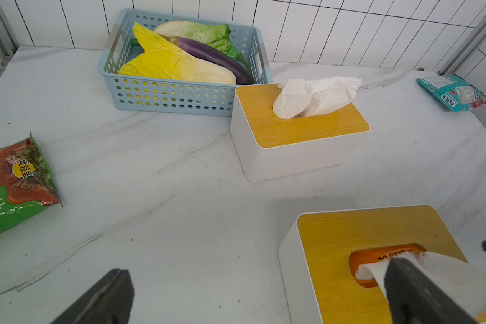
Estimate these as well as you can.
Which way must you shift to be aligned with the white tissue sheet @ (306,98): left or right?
right
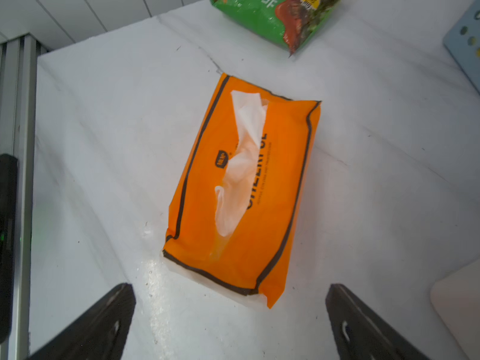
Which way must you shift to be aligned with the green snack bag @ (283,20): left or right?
right
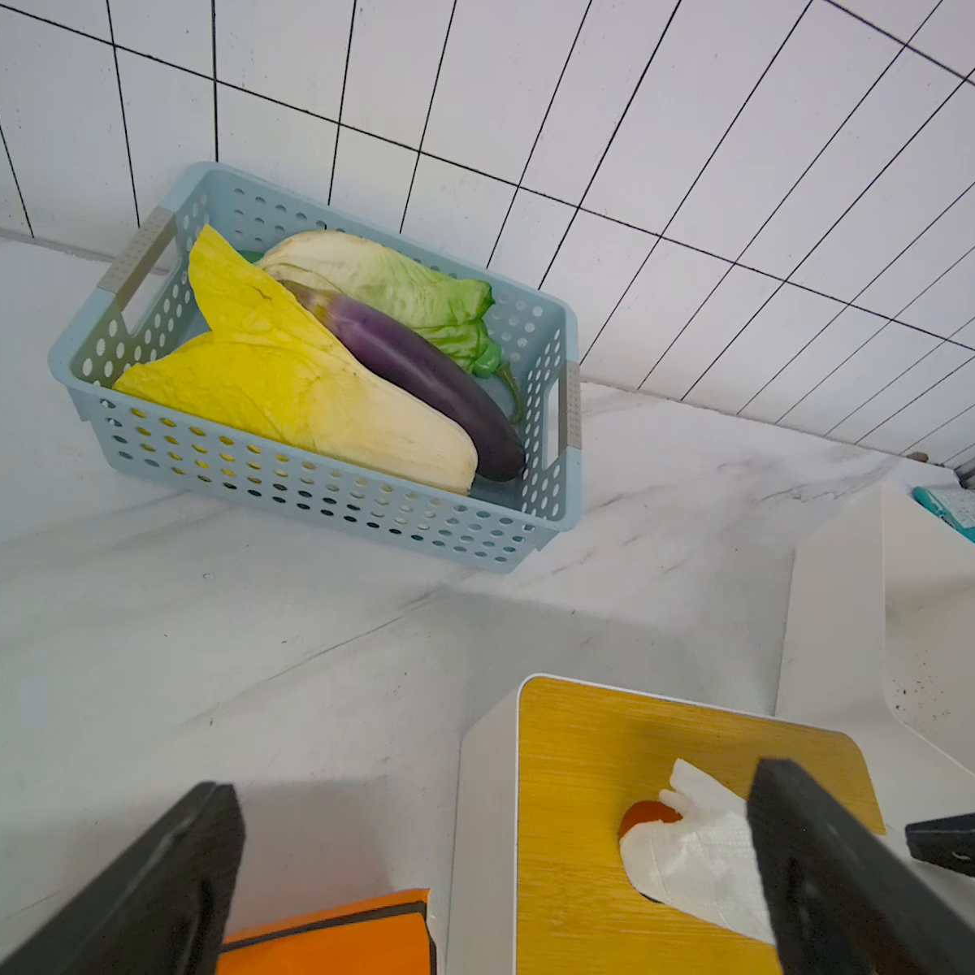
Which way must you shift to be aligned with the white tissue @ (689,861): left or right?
right
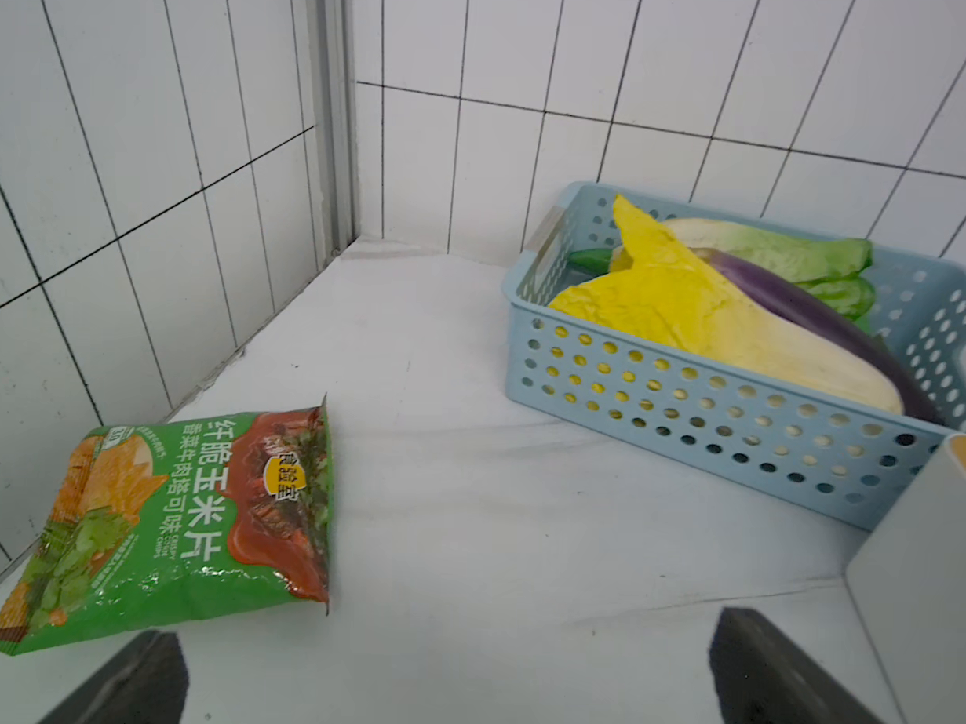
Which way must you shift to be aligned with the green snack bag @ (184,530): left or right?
left
